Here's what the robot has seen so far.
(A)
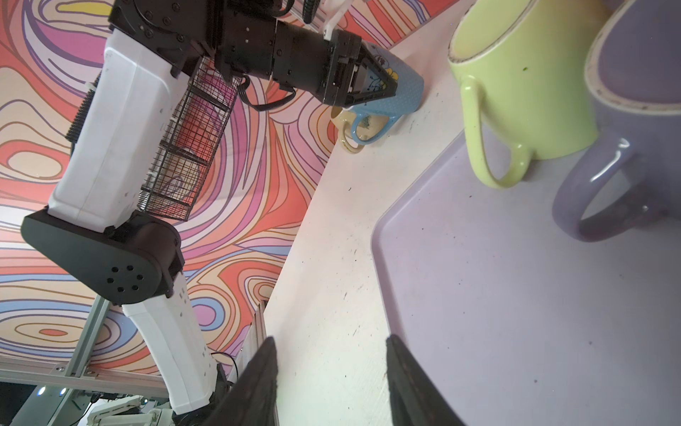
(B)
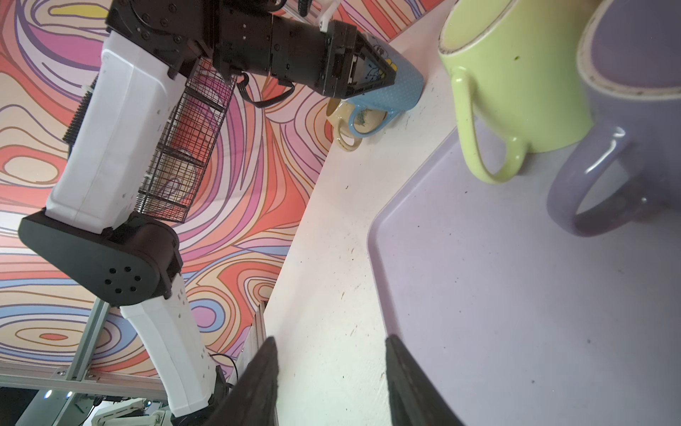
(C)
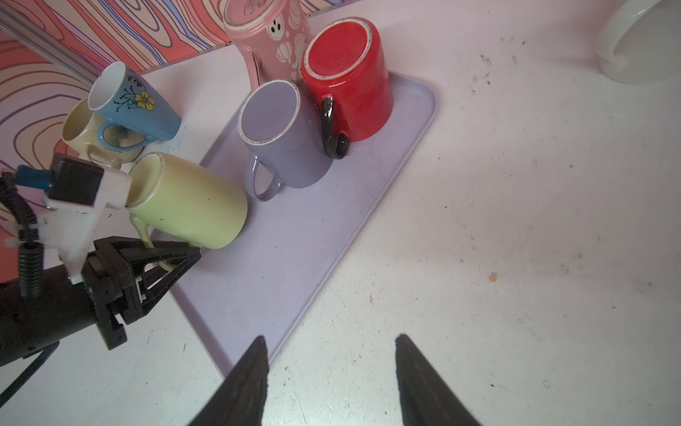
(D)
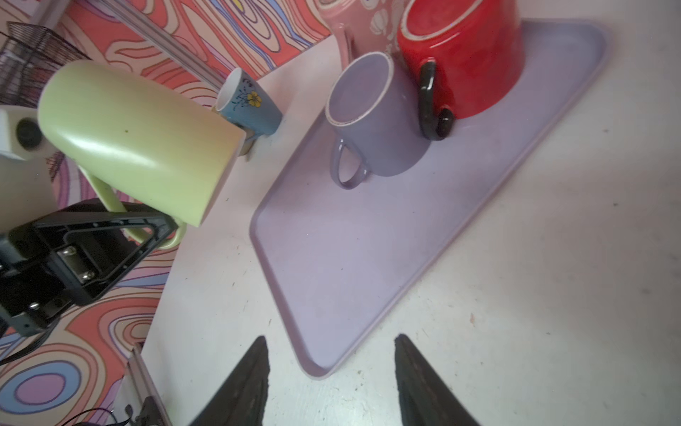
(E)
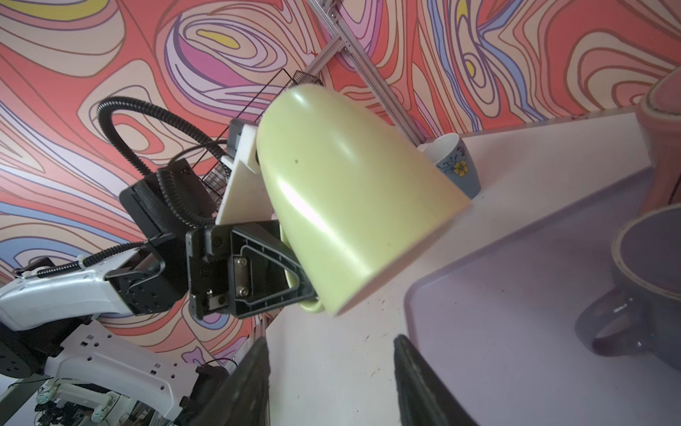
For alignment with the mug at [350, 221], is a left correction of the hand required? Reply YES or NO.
NO
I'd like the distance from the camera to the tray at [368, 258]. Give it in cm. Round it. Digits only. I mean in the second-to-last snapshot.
25
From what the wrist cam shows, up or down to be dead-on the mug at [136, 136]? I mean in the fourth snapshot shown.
up
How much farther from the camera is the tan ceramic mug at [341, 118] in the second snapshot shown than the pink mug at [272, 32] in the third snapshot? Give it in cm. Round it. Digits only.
15
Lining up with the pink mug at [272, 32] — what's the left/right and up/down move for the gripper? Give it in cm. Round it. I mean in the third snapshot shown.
left 5, then up 13
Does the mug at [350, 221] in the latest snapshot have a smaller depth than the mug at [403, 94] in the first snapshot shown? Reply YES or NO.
YES
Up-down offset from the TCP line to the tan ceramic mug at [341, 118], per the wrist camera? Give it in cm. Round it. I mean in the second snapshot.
up 4
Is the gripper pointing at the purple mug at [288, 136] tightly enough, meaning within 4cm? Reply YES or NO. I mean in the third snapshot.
NO
